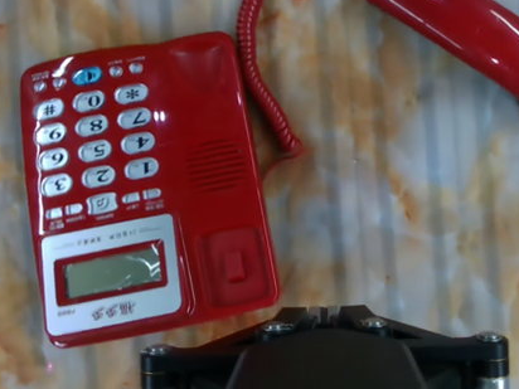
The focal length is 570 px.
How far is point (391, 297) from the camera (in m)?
0.450
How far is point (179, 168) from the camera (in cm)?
40.4
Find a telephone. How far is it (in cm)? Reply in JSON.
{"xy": [148, 181], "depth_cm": 40.2}
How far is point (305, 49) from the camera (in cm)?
44.7
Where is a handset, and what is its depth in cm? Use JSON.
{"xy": [488, 38], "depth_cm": 40.2}
